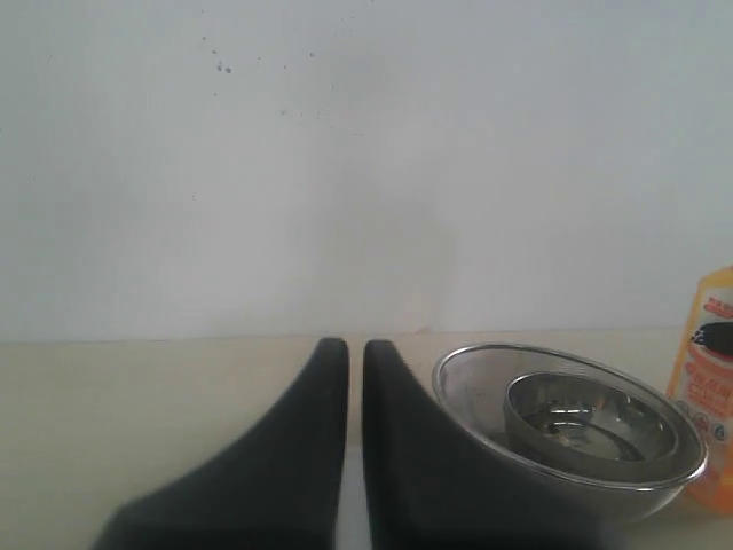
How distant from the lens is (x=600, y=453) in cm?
48.7

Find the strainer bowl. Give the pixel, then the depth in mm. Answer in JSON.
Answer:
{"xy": [472, 394], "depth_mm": 561}

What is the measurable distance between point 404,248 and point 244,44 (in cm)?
31.3

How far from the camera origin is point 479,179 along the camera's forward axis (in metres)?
0.729

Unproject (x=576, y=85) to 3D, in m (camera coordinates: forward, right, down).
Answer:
(0.710, 0.265, -0.205)

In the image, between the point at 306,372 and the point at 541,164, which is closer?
the point at 306,372

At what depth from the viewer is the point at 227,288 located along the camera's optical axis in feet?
2.274

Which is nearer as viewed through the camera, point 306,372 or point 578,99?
point 306,372

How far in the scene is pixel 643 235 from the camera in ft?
2.731

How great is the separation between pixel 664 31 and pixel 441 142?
31.4cm

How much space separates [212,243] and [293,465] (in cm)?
62.6

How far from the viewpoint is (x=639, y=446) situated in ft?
1.615

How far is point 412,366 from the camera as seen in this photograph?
0.697 m

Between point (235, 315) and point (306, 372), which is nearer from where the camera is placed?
point (306, 372)

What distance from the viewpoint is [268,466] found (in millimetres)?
68

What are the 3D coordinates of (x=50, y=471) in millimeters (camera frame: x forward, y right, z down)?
(450, -248, 176)

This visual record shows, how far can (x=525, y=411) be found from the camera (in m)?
0.520

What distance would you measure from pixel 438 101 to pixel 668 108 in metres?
0.327
